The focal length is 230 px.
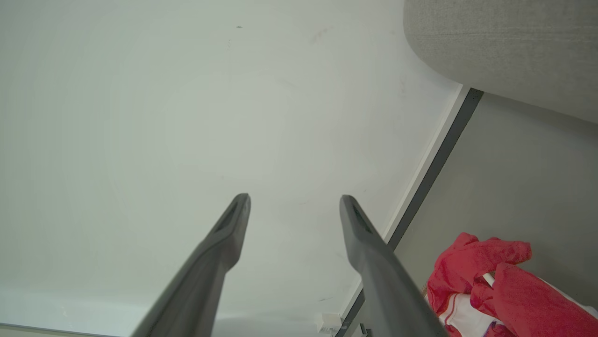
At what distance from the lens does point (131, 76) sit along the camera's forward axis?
491 mm

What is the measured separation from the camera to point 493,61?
0.222 metres

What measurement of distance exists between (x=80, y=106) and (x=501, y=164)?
972 mm

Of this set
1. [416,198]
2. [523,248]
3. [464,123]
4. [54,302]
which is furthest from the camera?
[54,302]

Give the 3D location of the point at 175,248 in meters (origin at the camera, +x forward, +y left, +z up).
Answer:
(0.766, 0.412, -0.208)

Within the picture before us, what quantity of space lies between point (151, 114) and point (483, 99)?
815mm

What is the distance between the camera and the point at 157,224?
2.332 ft

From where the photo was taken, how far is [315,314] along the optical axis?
3.349ft

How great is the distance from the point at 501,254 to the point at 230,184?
23.82 inches

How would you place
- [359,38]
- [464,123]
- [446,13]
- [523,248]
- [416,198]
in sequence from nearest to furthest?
[446,13] → [523,248] → [359,38] → [464,123] → [416,198]

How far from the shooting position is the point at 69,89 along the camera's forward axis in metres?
0.492

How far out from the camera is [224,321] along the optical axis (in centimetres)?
101.0

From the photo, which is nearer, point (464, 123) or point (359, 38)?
point (359, 38)

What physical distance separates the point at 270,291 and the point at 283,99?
73.9cm

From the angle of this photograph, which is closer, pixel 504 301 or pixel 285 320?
pixel 504 301

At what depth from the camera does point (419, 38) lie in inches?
12.62

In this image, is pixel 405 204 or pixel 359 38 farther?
pixel 405 204

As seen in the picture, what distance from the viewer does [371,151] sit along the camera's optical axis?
62.0 cm

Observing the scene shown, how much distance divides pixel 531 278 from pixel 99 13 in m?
0.850

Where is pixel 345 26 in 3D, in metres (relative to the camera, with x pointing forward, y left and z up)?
(0.466, -0.099, 0.333)

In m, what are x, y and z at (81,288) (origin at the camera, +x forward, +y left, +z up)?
(0.843, 0.837, -0.393)

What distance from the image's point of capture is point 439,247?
0.626 m

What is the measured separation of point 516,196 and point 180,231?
88.3cm
